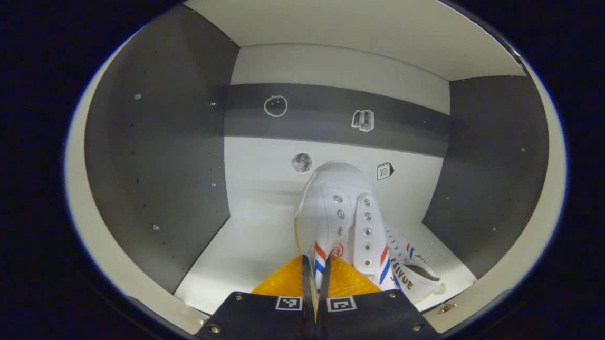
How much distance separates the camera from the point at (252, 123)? 28.5 centimetres
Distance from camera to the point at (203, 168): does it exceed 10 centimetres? Yes
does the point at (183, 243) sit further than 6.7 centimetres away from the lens Yes
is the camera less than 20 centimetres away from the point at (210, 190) No
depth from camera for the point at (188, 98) 15.3 centimetres
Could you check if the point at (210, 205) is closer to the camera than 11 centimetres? No
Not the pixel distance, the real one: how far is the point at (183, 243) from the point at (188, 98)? 20.9 centimetres
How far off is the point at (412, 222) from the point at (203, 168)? 48.2 centimetres
